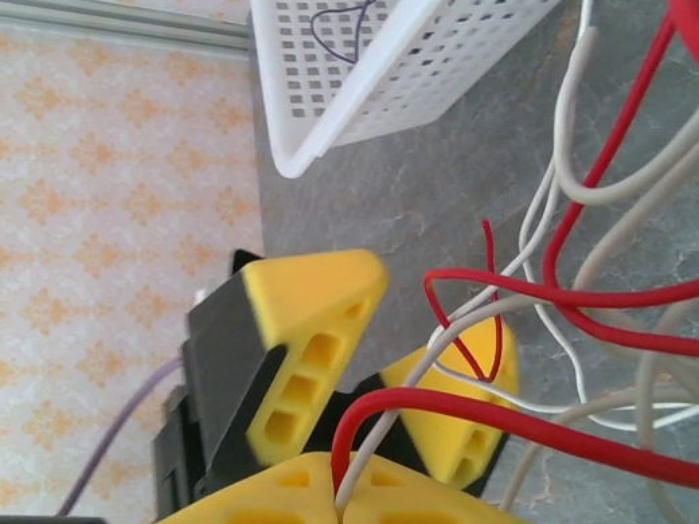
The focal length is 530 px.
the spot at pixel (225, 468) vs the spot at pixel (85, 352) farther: The spot at pixel (85, 352).
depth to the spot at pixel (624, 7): 0.230 m.
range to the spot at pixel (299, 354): 0.134 m.
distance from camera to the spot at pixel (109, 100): 0.734 m.
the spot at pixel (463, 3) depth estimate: 0.216 m.
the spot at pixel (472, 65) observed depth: 0.283 m.
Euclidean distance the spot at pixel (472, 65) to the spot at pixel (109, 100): 0.616 m.
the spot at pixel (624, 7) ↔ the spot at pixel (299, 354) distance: 0.211 m.
